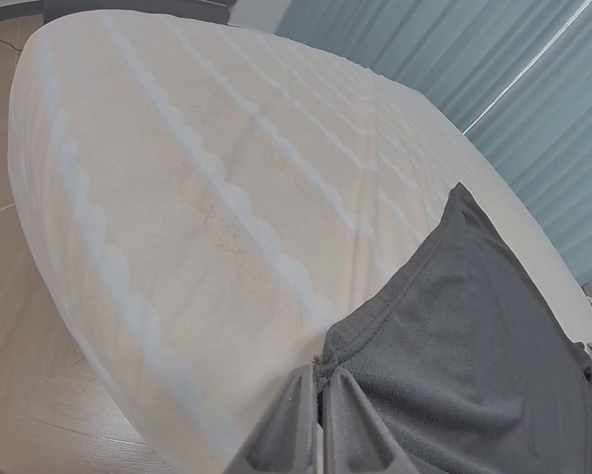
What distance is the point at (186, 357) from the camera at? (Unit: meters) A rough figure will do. approximately 0.10 meters
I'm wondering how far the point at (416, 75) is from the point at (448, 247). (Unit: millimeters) approximately 1615 millimeters
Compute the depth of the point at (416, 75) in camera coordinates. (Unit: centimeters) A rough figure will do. approximately 134 centimeters
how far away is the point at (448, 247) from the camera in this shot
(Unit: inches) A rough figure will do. approximately 9 inches
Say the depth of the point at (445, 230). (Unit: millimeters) approximately 262 millimeters
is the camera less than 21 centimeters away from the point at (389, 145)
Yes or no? no
